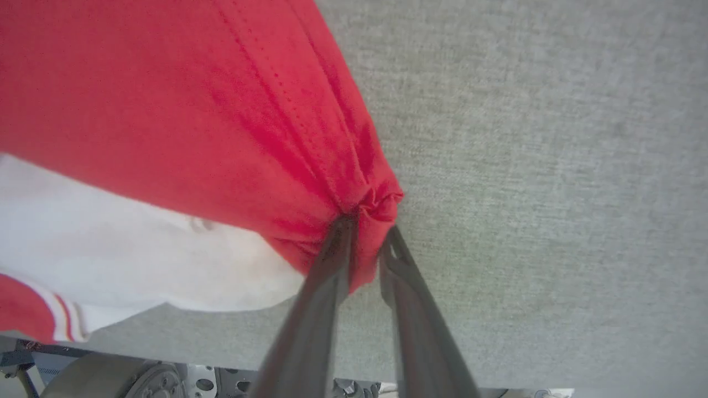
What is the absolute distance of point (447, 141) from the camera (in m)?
0.086

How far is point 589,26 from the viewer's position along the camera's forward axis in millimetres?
74

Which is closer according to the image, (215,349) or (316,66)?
(316,66)

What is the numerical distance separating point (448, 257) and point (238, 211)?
0.079 m

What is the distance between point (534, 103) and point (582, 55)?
1.9 cm

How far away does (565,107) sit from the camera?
0.268 ft

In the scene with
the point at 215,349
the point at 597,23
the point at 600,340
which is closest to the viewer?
the point at 597,23

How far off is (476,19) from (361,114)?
4.1 cm

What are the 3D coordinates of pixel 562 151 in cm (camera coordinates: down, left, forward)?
(-1.5, -6.8, 8.6)

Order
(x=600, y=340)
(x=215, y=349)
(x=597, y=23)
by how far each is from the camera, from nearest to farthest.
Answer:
(x=597, y=23)
(x=600, y=340)
(x=215, y=349)

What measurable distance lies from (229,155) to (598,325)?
16.2 centimetres

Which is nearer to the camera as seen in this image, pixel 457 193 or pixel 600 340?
pixel 457 193

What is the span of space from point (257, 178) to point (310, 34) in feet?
0.156

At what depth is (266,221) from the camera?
0.098 m

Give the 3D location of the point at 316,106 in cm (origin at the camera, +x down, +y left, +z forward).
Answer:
(-2.9, 1.1, 8.4)

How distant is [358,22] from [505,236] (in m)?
0.086

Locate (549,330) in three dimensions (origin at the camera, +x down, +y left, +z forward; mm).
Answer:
(56, -84, 111)

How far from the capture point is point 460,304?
0.108 metres

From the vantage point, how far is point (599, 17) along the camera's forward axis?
7.3cm

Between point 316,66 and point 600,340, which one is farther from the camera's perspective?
point 600,340

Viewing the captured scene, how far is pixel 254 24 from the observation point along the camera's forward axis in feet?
0.250

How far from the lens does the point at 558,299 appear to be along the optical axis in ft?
0.347

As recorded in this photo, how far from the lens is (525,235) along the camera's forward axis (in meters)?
0.097
